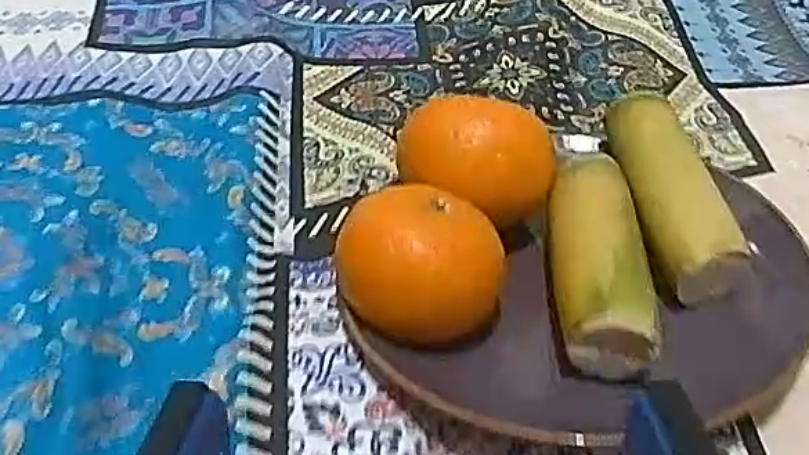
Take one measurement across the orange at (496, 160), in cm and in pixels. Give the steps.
Real size: about 6.5 cm
Edges: (410, 118), (551, 187)
Size in pixels = sqrt((551 - 410)^2 + (187 - 118)^2) = 157 px
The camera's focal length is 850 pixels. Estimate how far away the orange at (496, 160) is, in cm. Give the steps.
Distance = focal length * real size / size in pixels = 850 * 6.5 / 157 = 35.2 cm
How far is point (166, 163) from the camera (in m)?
0.404
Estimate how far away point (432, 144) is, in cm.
34.5
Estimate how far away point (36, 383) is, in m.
0.284
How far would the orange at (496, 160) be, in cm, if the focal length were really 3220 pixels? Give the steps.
Distance = focal length * real size / size in pixels = 3220 * 6.5 / 157 = 133.3 cm
